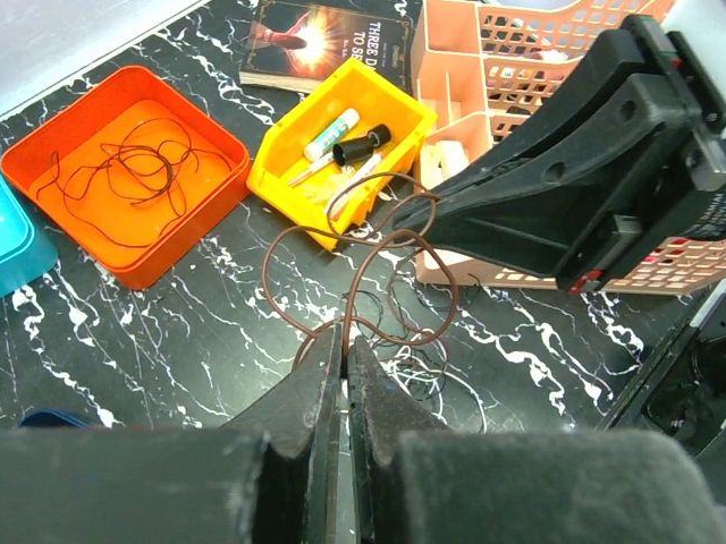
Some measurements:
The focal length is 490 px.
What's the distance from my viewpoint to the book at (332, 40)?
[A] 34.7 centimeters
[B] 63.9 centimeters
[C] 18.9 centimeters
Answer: B
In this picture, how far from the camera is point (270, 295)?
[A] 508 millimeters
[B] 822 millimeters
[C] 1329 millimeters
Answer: A
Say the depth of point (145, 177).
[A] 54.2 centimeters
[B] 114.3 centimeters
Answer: A
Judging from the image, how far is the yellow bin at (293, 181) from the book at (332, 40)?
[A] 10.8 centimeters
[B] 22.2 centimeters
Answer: B
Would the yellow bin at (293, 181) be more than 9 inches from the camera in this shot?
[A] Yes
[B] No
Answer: A
